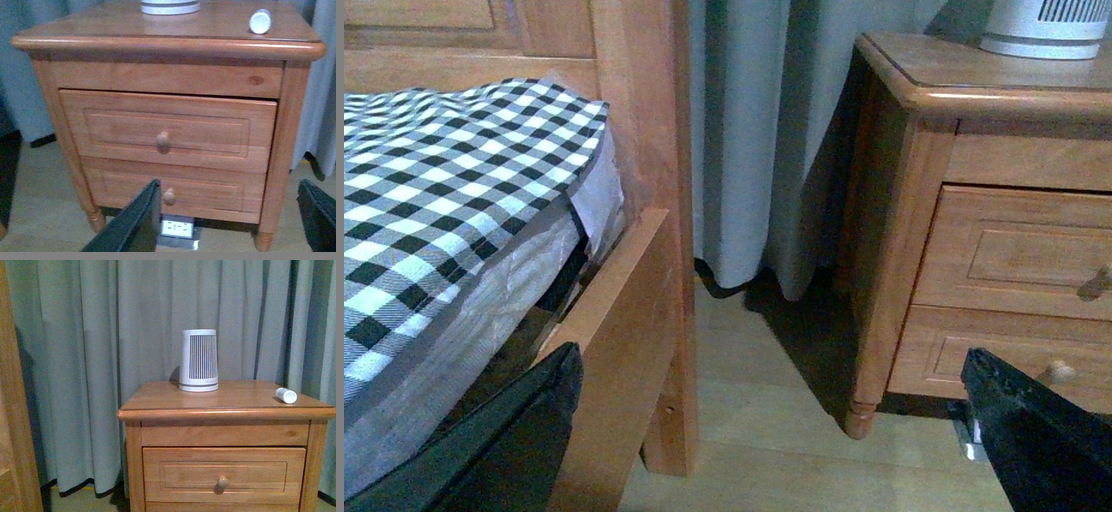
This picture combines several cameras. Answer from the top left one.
How wide does the hand have to open to take the medicine bottle at pixel (261,21)? Report lengths in m. Return JSON.
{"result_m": 0.033}
Find the distance between the drawer at pixel (108,126) and the camera. Report lengths in m. Return JSON.
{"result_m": 0.533}
i need the depth for the power strip at pixel (178,228)
Report lengths in m. Return JSON.
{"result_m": 0.690}
